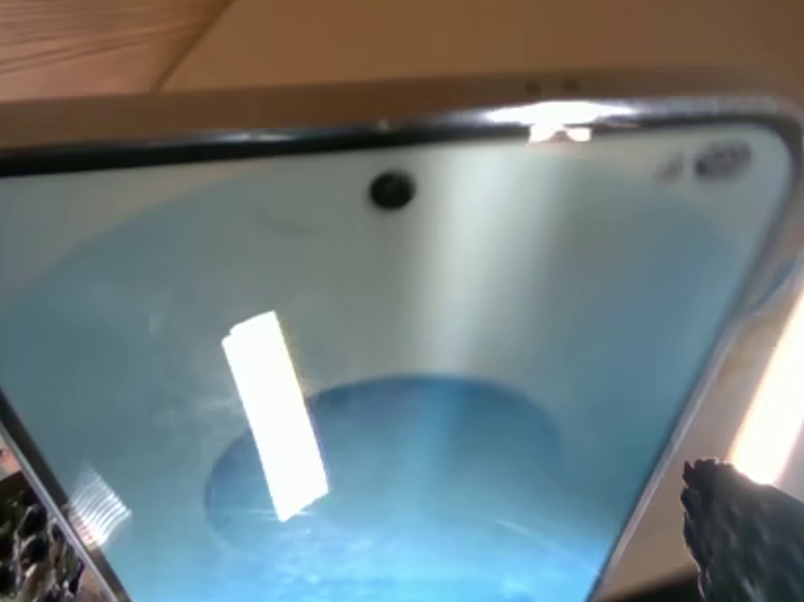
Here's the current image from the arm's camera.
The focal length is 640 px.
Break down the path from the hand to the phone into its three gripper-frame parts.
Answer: 0.7 cm to the left, 3.4 cm up and 1.1 cm back.
